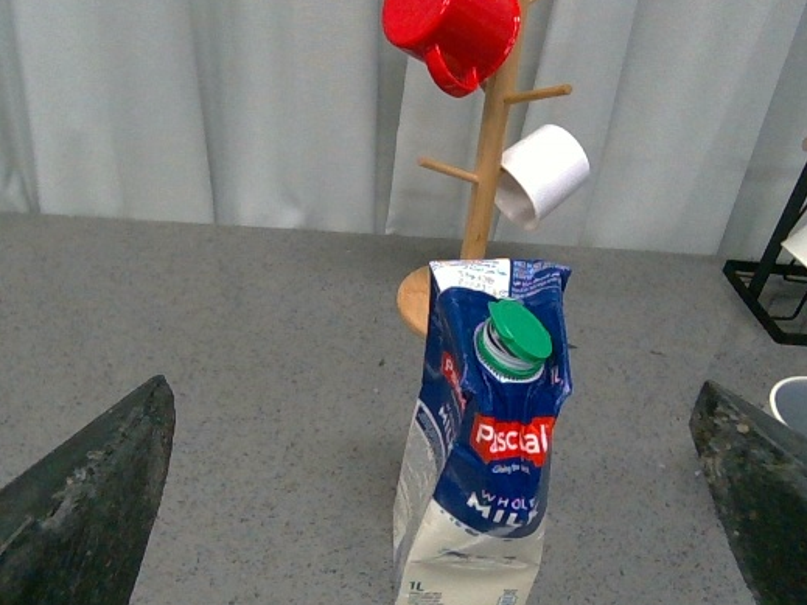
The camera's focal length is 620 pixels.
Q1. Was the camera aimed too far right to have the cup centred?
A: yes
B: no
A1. B: no

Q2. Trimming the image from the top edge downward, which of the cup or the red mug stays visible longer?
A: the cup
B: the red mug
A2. A: the cup

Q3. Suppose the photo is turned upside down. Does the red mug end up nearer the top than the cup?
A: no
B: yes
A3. A: no

